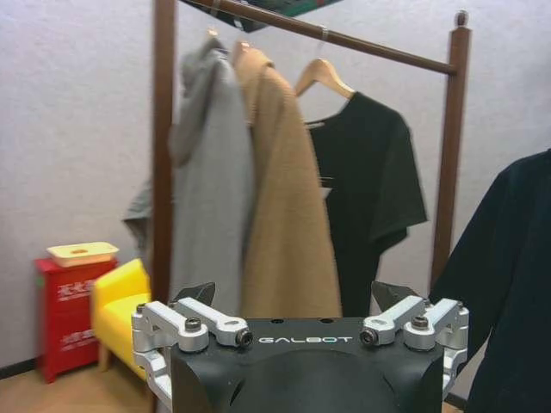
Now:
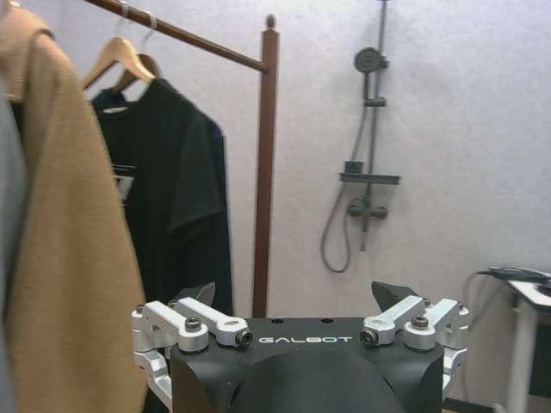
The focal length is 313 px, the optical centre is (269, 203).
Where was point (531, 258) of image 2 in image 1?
out of view
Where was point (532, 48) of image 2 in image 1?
out of view
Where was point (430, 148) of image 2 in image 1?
out of view
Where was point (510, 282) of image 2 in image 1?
out of view
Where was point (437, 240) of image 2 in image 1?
out of view
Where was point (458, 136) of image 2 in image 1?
out of view
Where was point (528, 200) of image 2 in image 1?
out of view
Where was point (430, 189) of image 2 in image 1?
out of view
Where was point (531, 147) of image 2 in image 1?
out of view
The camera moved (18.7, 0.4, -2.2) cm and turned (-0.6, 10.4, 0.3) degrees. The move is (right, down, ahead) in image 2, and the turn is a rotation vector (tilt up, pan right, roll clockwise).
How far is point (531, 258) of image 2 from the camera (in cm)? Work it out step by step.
Same point in image 1: out of view, so can't triangulate
Estimated depth ≈ 140.8 cm
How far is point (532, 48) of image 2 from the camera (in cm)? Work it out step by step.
Same point in image 1: out of view, so can't triangulate
Estimated depth ≈ 136.6 cm
